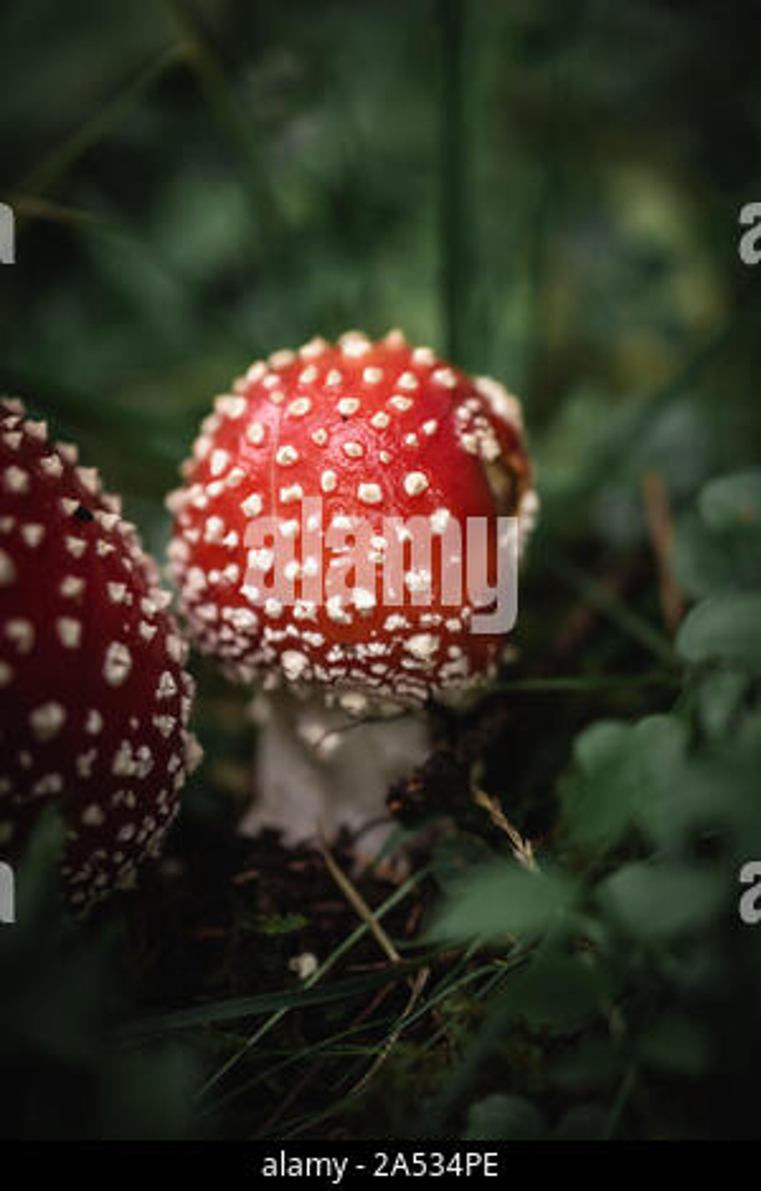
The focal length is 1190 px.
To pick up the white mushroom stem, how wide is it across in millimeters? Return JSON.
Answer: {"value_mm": 33}
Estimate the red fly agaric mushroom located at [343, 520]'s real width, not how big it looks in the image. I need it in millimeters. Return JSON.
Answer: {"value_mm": 70}
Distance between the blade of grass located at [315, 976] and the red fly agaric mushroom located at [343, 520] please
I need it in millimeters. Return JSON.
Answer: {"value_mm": 76}
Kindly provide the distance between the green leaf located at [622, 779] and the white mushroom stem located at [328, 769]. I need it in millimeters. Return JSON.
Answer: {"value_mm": 89}
